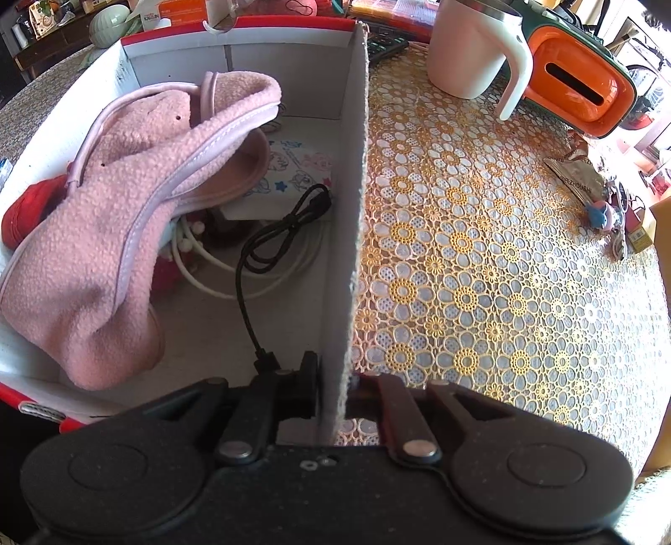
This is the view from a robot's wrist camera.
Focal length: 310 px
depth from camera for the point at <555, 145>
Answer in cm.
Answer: 25.6
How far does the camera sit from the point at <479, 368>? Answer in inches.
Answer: 7.3
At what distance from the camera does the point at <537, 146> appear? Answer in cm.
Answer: 25.3
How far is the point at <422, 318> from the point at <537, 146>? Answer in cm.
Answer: 23.7
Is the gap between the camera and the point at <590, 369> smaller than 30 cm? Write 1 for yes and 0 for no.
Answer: 1
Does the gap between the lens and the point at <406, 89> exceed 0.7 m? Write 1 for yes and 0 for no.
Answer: 0
